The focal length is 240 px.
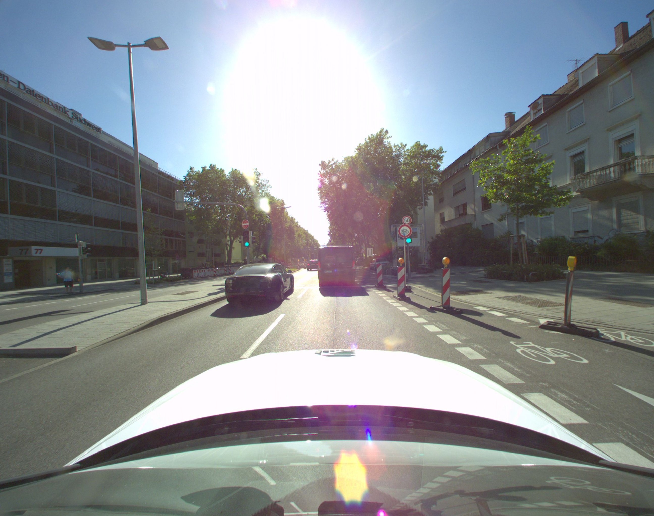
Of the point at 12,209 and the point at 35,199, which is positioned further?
the point at 35,199

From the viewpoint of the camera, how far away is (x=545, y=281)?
11.0 m

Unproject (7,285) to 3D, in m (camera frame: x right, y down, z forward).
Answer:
(-27.40, 2.38, 20.67)

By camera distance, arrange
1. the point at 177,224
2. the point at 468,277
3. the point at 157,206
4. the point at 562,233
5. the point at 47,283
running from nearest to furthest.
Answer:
the point at 468,277
the point at 562,233
the point at 47,283
the point at 157,206
the point at 177,224

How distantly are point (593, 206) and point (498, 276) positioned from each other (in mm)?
9681

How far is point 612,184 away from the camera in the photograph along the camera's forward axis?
13967 mm

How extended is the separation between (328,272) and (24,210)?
2909cm

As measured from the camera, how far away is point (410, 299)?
8.60m

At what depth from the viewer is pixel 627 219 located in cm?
1390

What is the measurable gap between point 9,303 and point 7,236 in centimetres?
1412

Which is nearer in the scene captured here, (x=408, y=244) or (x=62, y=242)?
(x=408, y=244)

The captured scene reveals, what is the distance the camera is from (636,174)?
40.7 feet

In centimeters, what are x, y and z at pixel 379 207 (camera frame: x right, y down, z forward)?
(604, -616, 3099)

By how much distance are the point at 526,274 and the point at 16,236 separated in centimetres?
3743

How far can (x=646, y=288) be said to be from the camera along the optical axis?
26.8 ft

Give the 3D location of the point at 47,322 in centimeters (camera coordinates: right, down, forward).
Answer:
(-766, 175, 659)

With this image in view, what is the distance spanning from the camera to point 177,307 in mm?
7571

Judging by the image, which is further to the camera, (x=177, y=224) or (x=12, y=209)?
(x=177, y=224)

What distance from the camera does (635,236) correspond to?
44.3ft

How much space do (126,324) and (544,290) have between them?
12878 mm

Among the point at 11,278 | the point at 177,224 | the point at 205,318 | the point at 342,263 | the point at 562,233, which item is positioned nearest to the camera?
the point at 205,318

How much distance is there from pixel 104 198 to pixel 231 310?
33995 mm

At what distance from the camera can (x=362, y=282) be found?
1459cm
